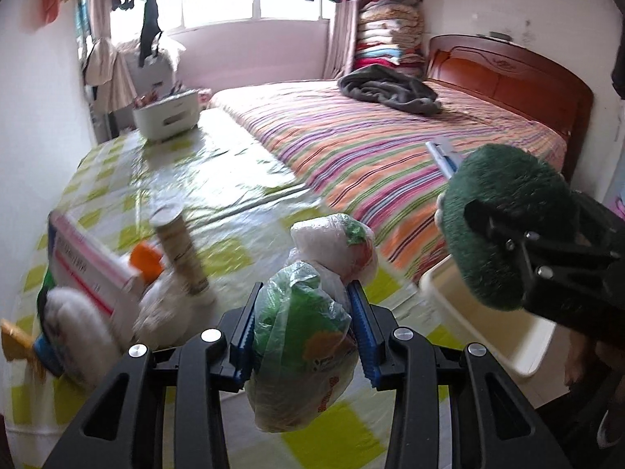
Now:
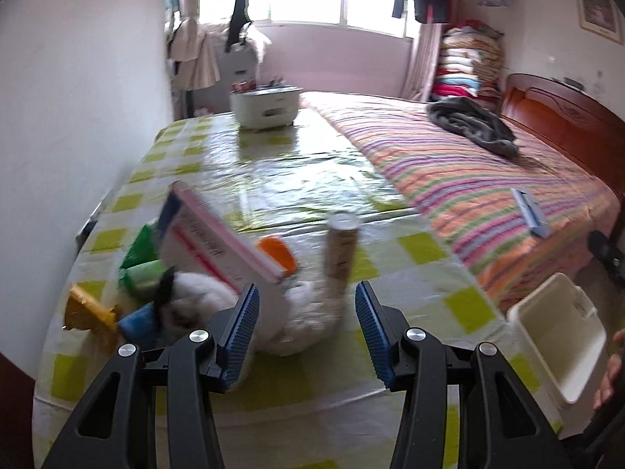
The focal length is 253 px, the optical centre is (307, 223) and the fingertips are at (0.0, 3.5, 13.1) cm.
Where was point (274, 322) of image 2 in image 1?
[128, 325]
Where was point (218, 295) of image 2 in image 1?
[71, 304]
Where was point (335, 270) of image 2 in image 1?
[175, 266]
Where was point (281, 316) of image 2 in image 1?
[131, 319]
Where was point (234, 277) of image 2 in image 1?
[95, 288]
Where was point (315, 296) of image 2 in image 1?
[158, 295]
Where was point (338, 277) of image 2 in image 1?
[181, 273]
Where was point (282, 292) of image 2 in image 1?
[137, 296]
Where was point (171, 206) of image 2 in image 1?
[51, 234]
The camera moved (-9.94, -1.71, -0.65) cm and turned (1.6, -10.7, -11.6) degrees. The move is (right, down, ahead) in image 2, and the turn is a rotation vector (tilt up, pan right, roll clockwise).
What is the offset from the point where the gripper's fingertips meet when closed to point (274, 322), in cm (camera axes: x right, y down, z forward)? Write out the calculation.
Match in image 1: (128, 325)
Lens distortion: too large to triangulate
Depth by eye ≈ 18.1 cm
Right of the camera ≈ -2.5 cm
Down from the camera ≈ 7.5 cm
From the fingertips = (right, down, depth) - fingertips = (-2.5, 7.5, 18.1) - (0.0, 3.5, 13.1) = (-2.5, 4.0, 5.0) cm
Would closing now pinch that exact spot? no
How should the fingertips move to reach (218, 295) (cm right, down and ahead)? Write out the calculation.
Match in image 1: (71, 304)
Lens distortion: too large to triangulate
Depth by eye ≈ 15.3 cm
Right of the camera ≈ -5.8 cm
Down from the camera ≈ 4.7 cm
From the fingertips = (right, down, depth) - fingertips = (-5.8, 4.7, 15.3) - (0.0, 3.5, 13.1) = (-5.8, 1.2, 2.2) cm
Would closing now pinch that exact spot? no
